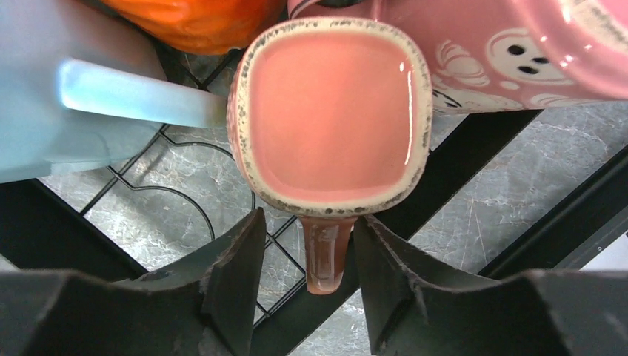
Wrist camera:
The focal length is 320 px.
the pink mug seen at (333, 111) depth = 0.080 m
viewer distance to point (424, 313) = 0.057 m
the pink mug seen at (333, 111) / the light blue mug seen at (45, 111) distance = 0.083 m
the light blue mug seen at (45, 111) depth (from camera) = 0.091 m
